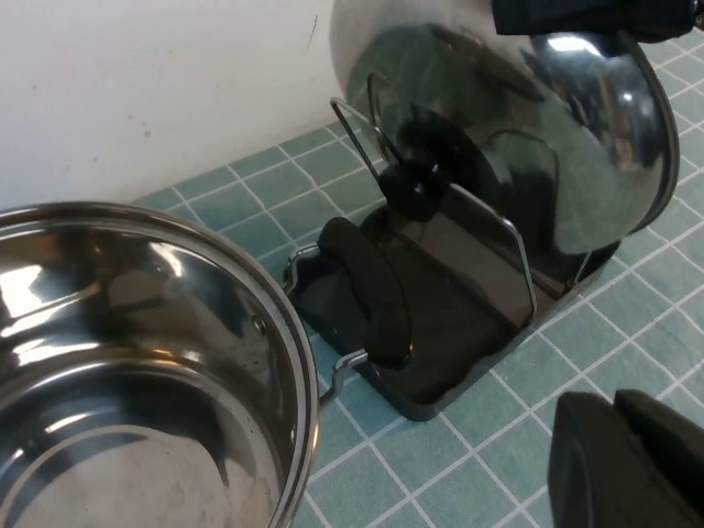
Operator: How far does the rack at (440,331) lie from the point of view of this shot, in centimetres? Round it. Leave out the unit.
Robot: 47
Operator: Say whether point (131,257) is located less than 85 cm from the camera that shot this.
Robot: yes
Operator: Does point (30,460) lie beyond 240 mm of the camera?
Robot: yes
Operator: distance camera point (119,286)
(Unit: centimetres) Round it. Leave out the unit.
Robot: 38
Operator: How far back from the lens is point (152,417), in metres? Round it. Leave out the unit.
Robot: 0.41
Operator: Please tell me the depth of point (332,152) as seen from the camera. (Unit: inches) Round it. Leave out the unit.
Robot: 24
